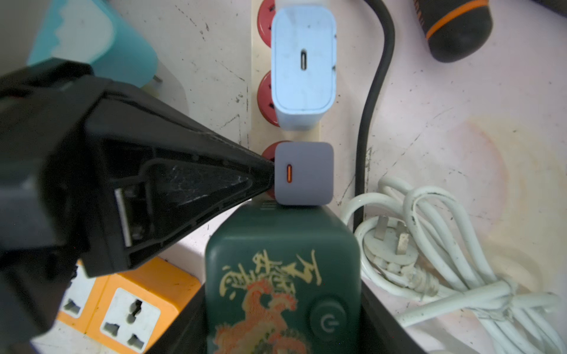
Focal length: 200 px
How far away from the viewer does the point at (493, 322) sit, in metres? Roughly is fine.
approximately 0.14 m

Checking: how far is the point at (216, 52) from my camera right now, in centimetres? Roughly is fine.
approximately 16 cm

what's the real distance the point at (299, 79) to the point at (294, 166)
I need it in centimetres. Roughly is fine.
approximately 4 cm

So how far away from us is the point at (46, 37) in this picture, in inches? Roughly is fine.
approximately 5 in

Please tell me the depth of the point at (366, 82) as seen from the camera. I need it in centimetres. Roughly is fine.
approximately 16 cm

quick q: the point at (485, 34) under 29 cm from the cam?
yes

